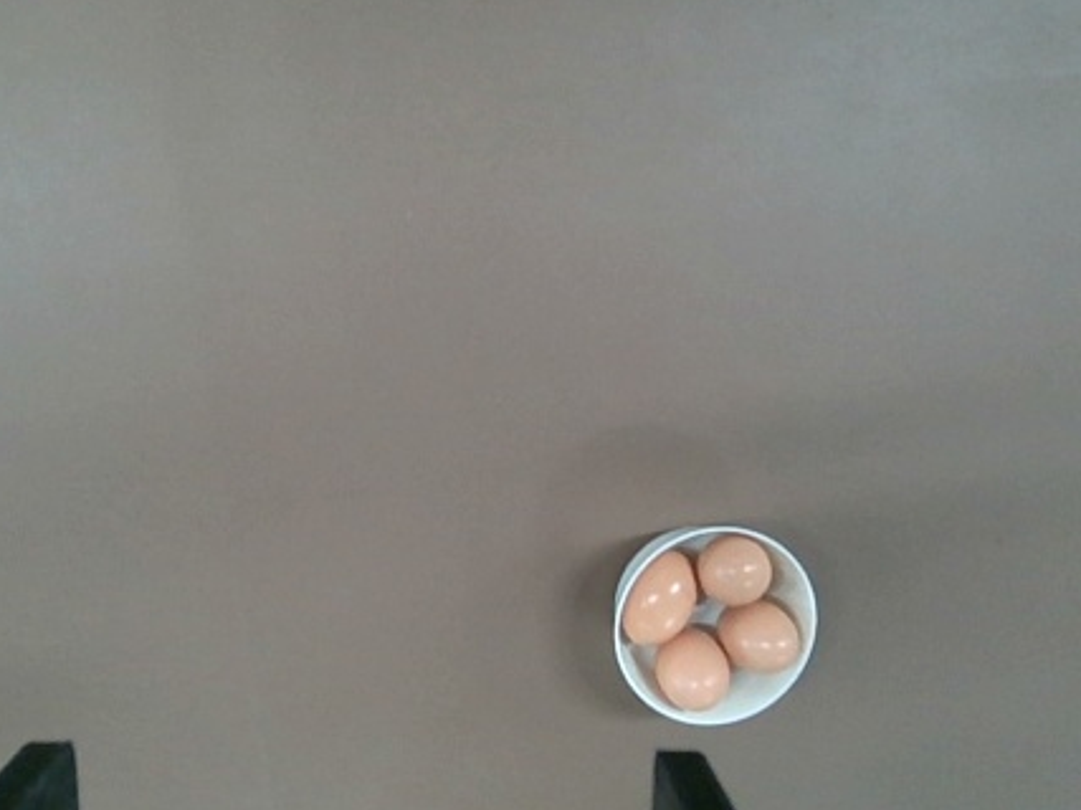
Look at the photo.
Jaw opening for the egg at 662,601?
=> approximately 3.7 cm
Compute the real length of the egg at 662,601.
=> approximately 5.7 cm
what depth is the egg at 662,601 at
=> approximately 55.6 cm
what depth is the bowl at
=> approximately 57.3 cm
